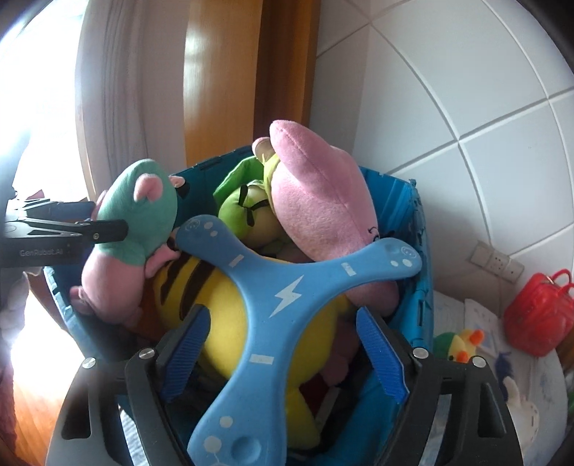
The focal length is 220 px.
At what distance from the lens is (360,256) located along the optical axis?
18.9cm

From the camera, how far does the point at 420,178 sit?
1.841ft

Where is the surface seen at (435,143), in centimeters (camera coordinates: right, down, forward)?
(41.4, -25.7, 49.1)

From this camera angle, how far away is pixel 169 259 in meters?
0.213

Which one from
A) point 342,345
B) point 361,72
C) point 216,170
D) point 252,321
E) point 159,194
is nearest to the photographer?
point 252,321

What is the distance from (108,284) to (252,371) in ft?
0.495

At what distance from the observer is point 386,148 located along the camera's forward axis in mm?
573

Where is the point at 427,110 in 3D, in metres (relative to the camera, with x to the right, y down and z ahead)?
(0.384, -0.341, 0.458)

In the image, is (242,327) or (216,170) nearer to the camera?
(242,327)

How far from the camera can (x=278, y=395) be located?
100 mm

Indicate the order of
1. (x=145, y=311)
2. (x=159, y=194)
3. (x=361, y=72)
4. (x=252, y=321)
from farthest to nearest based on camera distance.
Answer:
(x=361, y=72) → (x=145, y=311) → (x=159, y=194) → (x=252, y=321)

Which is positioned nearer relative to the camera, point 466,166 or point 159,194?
point 159,194

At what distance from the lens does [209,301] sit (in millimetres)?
187

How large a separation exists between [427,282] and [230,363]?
189 mm

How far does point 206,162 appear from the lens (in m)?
0.406

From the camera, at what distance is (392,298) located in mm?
203

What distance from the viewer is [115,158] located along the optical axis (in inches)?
36.08

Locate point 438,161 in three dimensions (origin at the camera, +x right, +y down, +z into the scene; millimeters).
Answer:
(431, -211, 509)

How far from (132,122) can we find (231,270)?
1281mm

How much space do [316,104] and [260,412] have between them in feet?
2.337

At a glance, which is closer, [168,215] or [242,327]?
[242,327]

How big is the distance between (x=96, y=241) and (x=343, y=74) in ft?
2.231

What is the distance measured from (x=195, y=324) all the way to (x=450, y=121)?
27.42 inches
